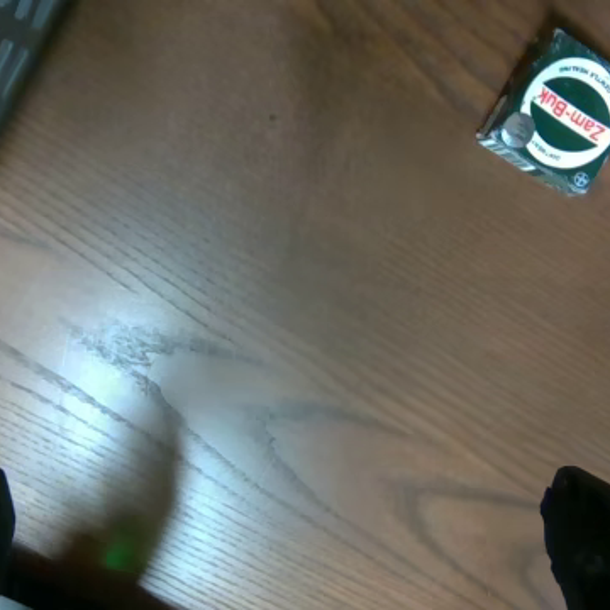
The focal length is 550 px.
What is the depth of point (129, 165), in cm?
31.0
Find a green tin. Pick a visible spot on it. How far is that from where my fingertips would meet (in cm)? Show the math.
Where the fingertips would meet: at (267, 500), depth ~ 9.5 cm
Green tin: at (568, 104), depth ~ 28.6 cm
Forward = object depth - fingertip depth = 28.6 - 9.5 = 19.1 cm
Right of the fingertips ~ 15.6 cm
Down from the fingertips ~ -13.9 cm
Distance = sqrt(forward**2 + right**2 + down**2) = sqrt(19.1**2 + 15.6**2 + (-13.9)**2) = 28.3 cm
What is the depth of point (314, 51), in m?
0.299
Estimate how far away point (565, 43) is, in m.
0.280
